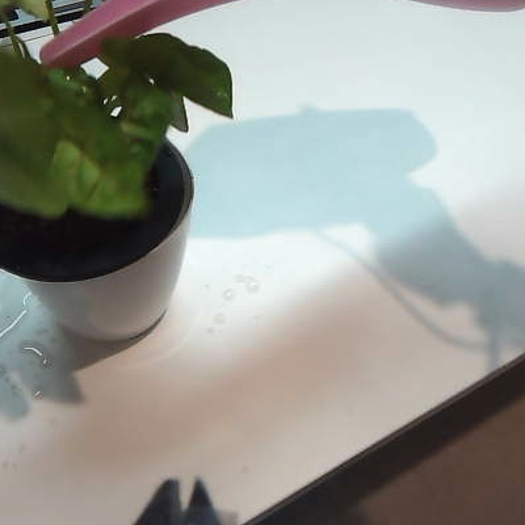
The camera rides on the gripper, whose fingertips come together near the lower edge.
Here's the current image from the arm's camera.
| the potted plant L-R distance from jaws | Left 2.6 inches. |
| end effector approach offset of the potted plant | 6.8 inches. |
